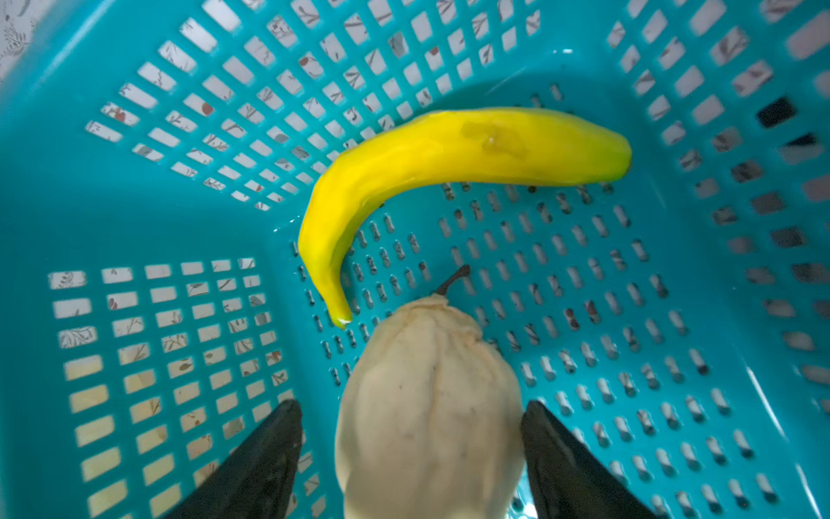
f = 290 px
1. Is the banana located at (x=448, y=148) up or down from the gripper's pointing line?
Move up.
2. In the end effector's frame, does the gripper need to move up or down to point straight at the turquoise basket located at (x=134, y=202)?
You'd move up.
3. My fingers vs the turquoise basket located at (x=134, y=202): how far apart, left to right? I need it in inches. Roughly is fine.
From here, 5 in left.
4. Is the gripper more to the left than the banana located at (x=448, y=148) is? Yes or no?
Yes.
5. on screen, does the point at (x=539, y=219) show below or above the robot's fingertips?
The point at (x=539, y=219) appears above the robot's fingertips in the picture.
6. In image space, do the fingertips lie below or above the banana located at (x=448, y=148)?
The fingertips appear below the banana located at (x=448, y=148) in the 2D image.
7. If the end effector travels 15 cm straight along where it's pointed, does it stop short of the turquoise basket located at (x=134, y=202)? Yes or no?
No.
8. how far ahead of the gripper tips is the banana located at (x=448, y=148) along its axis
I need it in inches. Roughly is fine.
Around 2 in forward.
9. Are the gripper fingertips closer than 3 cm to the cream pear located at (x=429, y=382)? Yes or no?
Yes.
